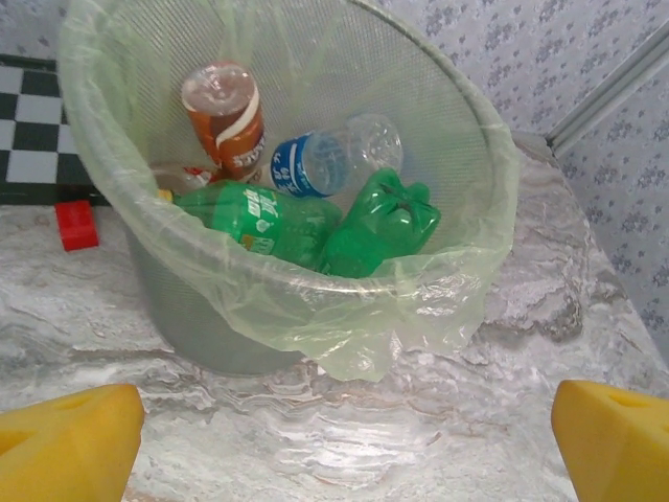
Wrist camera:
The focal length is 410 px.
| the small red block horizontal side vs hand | Left. |
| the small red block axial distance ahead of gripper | 0.32m. |
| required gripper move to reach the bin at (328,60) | 0.01m to the left, 0.07m up and 0.32m forward. |
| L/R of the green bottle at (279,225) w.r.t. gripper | Left. |
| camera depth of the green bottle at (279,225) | 0.31m. |
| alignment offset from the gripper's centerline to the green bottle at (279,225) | 0.05m to the left and 0.05m down. |
